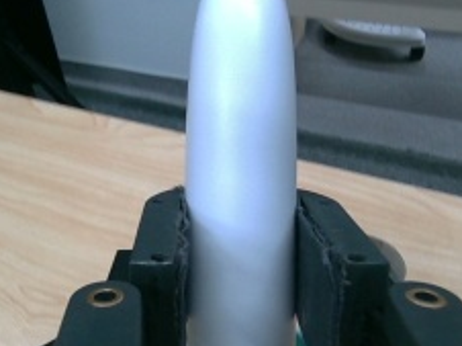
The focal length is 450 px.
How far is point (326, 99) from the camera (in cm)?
149.8
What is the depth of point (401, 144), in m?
1.29
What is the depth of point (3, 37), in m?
1.27
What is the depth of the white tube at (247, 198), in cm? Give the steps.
Actual size: about 2.2 cm
Endpoints: (186, 198), (295, 199)
Size in the image = sqrt((295 - 186)^2 + (199 - 198)^2) = 109 px
Depth = focal length * actual size / size in the image = 450 * 2.2 / 109 = 9.1 cm
